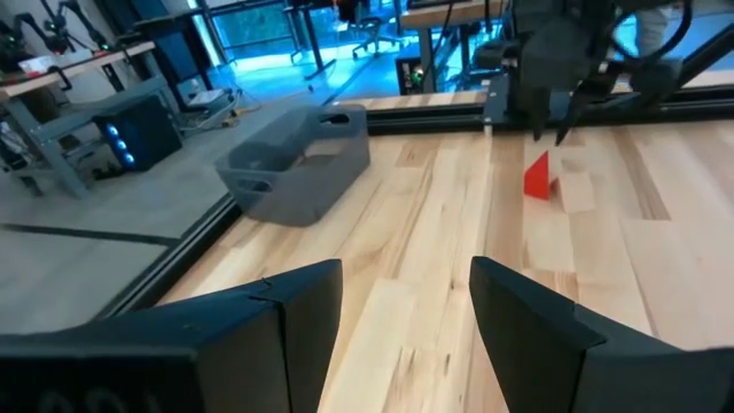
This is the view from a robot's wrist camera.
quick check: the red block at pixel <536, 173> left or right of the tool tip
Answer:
I'm going with right.
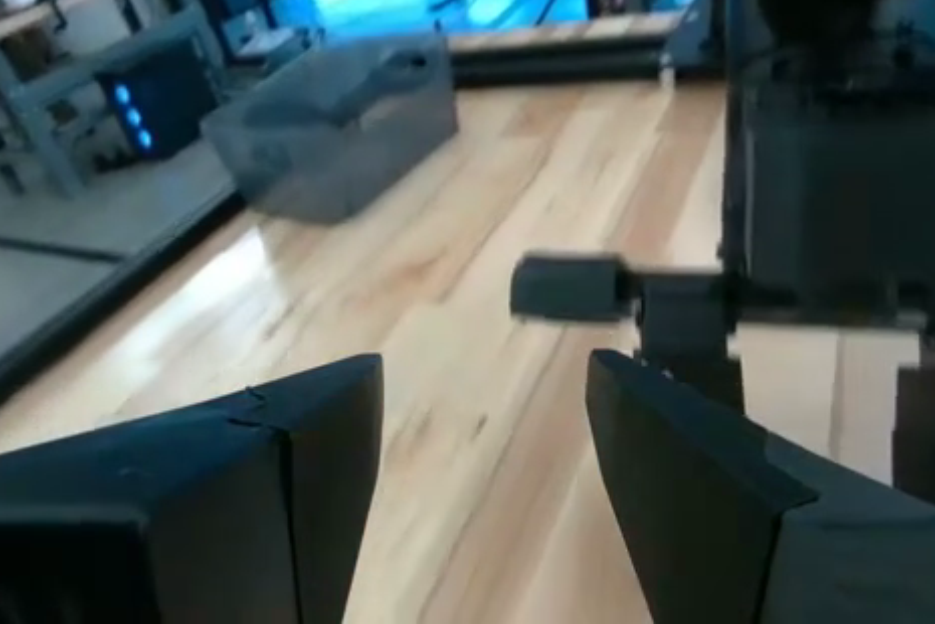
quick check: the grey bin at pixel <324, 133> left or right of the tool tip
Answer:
I'm going with left.
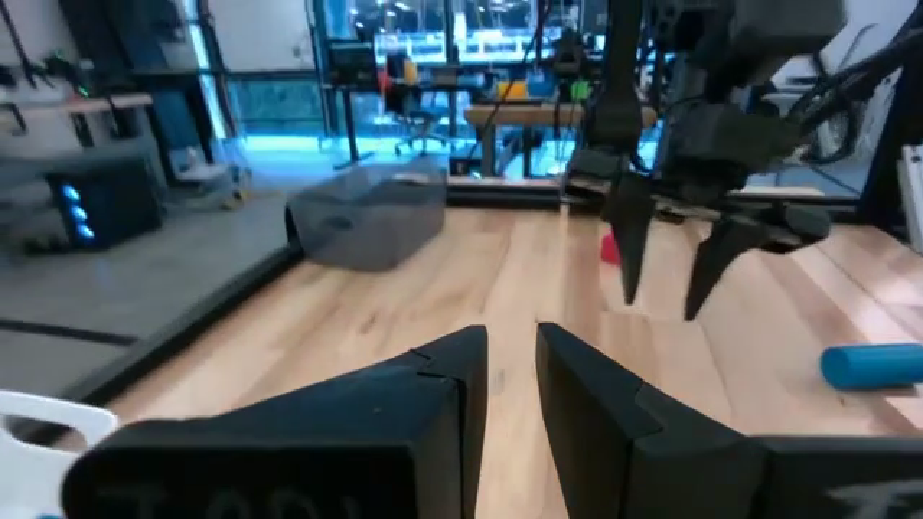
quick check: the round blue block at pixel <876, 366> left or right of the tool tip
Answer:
I'm going with right.
